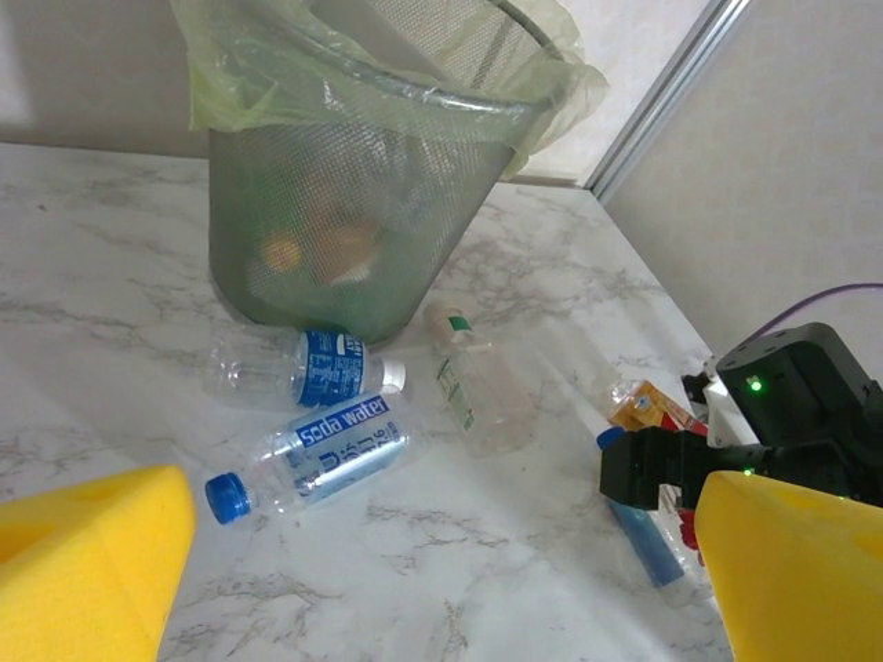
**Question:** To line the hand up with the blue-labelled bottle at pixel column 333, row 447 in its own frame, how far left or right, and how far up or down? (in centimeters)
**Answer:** 8.2 to the left, then 19.4 down

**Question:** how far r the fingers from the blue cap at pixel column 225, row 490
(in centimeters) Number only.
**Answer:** 30.9

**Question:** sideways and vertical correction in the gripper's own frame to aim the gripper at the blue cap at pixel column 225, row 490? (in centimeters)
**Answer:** 14.7 to the left, then 19.7 down

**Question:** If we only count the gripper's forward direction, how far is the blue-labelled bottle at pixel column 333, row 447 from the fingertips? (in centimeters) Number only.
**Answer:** 22.7

